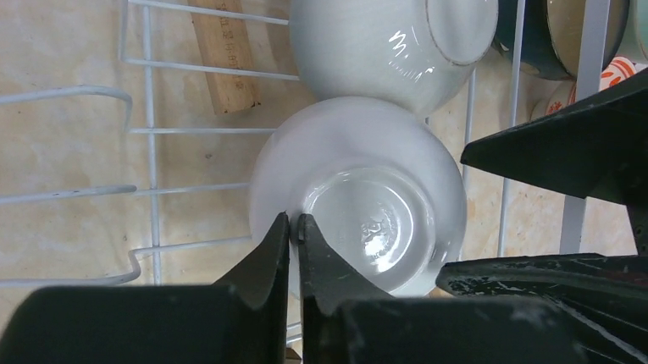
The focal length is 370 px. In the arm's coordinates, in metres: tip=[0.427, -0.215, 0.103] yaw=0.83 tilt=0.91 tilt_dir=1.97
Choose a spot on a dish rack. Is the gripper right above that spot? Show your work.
Dish rack: pixel (596, 28)
Where the gripper would land: (229, 198)
Error right in the image ≈ 0.161 m
Error up in the image ≈ 0.094 m
Image right, in the arm's axes = (cos(yaw), sin(yaw)) = (cos(0.83), sin(0.83)) = (0.675, 0.738)
Image up, in the arm's axes = (-sin(yaw), cos(yaw)) = (-0.738, 0.675)
Move = error right × image right + error up × image up = 0.161 × (0.675, 0.738) + 0.094 × (-0.738, 0.675) = (0.039, 0.182) m
New position = tip + move = (0.427, -0.215) + (0.039, 0.182) = (0.466, -0.033) m
Length of the move = √(0.039² + 0.182²) = 0.186 m
Lined up (within 0.02 m)? 0.186 ≥ 0.02, so no
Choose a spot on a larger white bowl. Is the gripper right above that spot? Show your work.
Larger white bowl: pixel (392, 30)
Where the gripper would land: (229, 198)
Error right in the image ≈ 0.053 m
Error up in the image ≈ 0.086 m
Image right, in the arm's axes = (cos(yaw), sin(yaw)) = (cos(0.83), sin(0.83)) = (0.675, 0.738)
Image up, in the arm's axes = (-sin(yaw), cos(yaw)) = (-0.738, 0.675)
Move = error right × image right + error up × image up = 0.053 × (0.675, 0.738) + 0.086 × (-0.738, 0.675) = (-0.028, 0.097) m
New position = tip + move = (0.427, -0.215) + (-0.028, 0.097) = (0.399, -0.118) m
Length of the move = √((-0.028)² + 0.097²) = 0.101 m
Lined up (within 0.02 m)? 0.101 ≥ 0.02, so no
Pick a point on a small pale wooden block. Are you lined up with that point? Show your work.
Small pale wooden block: pixel (215, 36)
Where the gripper would land: (229, 198)
Error right in the image ≈ -0.012 m
Error up in the image ≈ 0.090 m
Image right, in the arm's axes = (cos(yaw), sin(yaw)) = (cos(0.83), sin(0.83)) = (0.675, 0.738)
Image up, in the arm's axes = (-sin(yaw), cos(yaw)) = (-0.738, 0.675)
Move = error right × image right + error up × image up = -0.012 × (0.675, 0.738) + 0.090 × (-0.738, 0.675) = (-0.075, 0.052) m
New position = tip + move = (0.427, -0.215) + (-0.075, 0.052) = (0.352, -0.163) m
Length of the move = √((-0.075)² + 0.052²) = 0.091 m
Lined up (within 0.02 m)? 0.091 ≥ 0.02, so no
